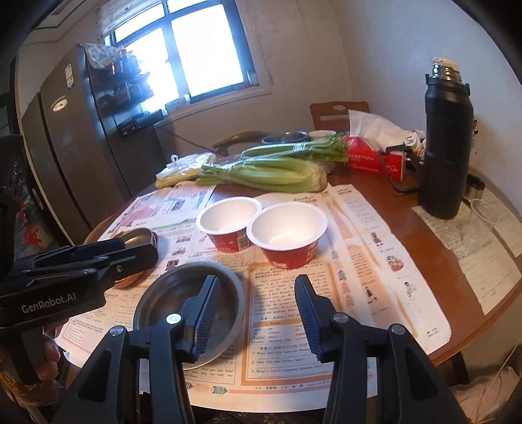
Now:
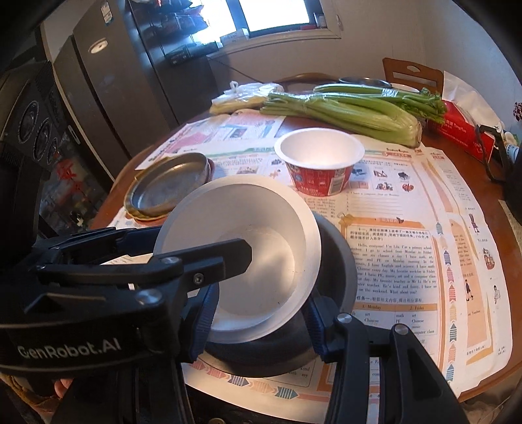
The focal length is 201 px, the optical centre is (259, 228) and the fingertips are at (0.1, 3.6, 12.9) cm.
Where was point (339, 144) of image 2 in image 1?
[246, 209]
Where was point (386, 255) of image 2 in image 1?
[283, 285]
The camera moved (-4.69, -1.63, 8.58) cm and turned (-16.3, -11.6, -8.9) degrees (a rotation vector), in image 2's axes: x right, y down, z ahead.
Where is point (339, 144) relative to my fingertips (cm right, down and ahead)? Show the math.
Match in image 1: (246, 209)
Lens distortion: too large to triangulate
Estimated depth ≈ 23.6 cm
Right of the camera ≈ 10.7 cm
Down from the camera ≈ -11.1 cm
From the fingertips = (right, down, depth) - fingertips = (10.7, -11.1, 23.6) - (0.1, 3.6, 12.9) = (10.6, -14.7, 10.7) cm
Would the fingertips close on that exact spot? no
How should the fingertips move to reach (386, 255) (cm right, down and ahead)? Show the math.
Match in image 1: (283, 285)
Lens distortion: too large to triangulate
Estimated depth ≈ 16.4 cm
Right of the camera ≈ 12.3 cm
Down from the camera ≈ 2.6 cm
From the fingertips = (right, down, depth) - fingertips = (12.3, 2.6, 16.4) - (0.1, 3.6, 12.9) = (12.2, -1.0, 3.5) cm
Would the fingertips close on that exact spot? no
